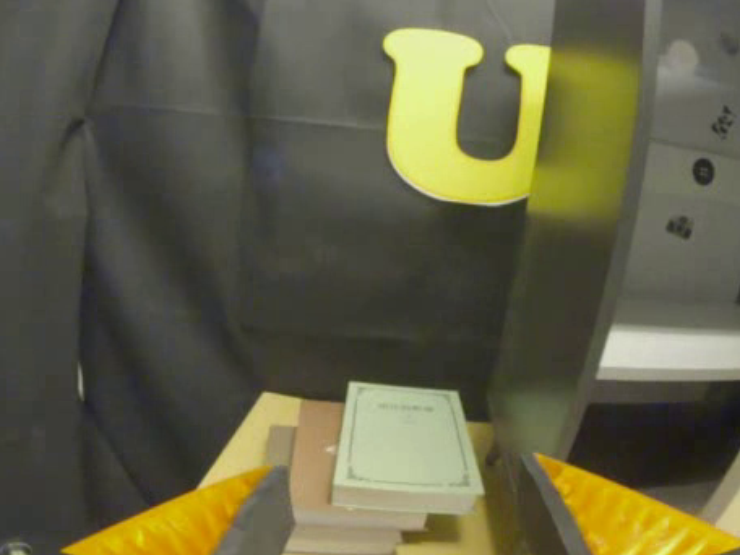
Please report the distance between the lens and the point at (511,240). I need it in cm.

88.8 cm.

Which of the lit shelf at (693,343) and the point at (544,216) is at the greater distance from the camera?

The point at (544,216).

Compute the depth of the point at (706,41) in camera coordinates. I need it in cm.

59.7 cm.

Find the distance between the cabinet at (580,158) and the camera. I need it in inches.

20.1 in.

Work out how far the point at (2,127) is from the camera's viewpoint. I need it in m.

0.608 m.

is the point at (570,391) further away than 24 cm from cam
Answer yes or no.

Yes.

